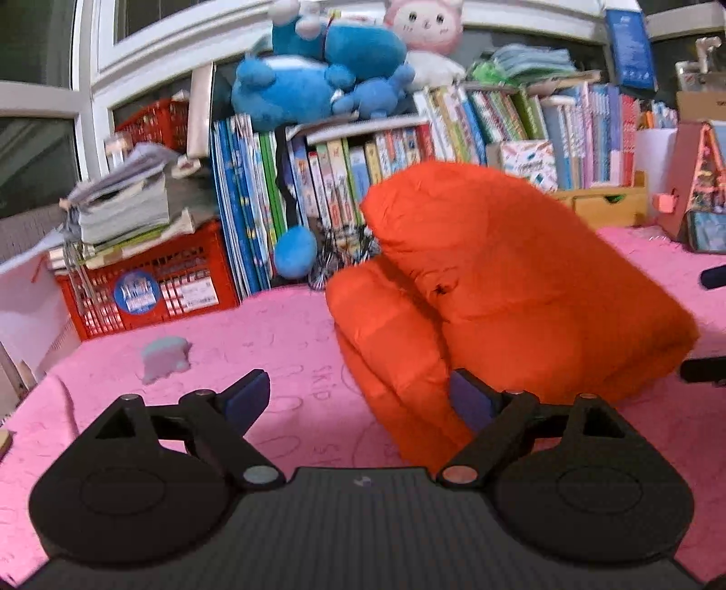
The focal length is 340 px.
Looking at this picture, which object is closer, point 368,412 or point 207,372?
point 368,412

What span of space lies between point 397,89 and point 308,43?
16.8 centimetres

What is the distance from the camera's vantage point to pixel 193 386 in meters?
0.299

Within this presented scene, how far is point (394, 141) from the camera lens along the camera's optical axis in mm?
511

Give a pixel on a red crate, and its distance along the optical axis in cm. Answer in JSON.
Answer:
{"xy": [150, 286], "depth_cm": 48.4}

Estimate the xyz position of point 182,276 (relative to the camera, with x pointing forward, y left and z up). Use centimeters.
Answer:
(48.6, 28.5, 2.9)

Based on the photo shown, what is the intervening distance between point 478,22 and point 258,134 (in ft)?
1.847

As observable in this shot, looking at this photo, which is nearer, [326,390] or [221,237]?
[326,390]

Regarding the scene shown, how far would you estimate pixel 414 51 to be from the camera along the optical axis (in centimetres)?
52.0

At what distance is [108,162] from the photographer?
397 mm

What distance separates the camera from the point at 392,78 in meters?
0.471

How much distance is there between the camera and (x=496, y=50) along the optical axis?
0.527 m

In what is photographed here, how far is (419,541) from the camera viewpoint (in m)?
0.043

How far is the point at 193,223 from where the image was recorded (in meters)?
0.399

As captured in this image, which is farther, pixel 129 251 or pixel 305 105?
pixel 305 105

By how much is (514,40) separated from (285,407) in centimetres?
87.5

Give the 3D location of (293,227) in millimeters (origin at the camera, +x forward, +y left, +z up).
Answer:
(497, 103, 101)

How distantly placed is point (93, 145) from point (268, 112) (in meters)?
0.519
